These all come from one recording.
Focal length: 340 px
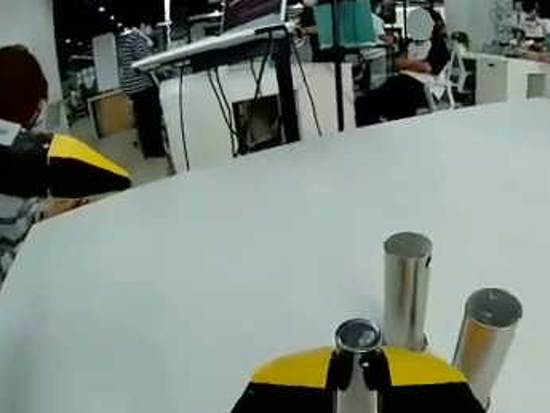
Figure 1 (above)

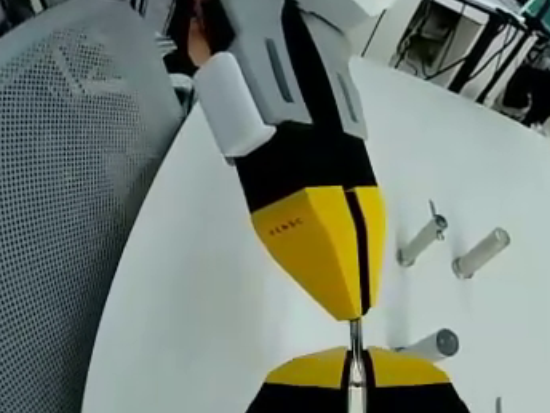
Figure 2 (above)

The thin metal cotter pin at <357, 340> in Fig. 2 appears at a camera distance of 119 millimeters.
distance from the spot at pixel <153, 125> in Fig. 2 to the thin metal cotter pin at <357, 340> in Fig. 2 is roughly 274 millimeters
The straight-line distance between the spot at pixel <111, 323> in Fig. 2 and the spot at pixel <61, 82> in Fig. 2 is 175 millimeters.
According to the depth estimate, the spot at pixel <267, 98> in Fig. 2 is 97 millimeters from the camera.
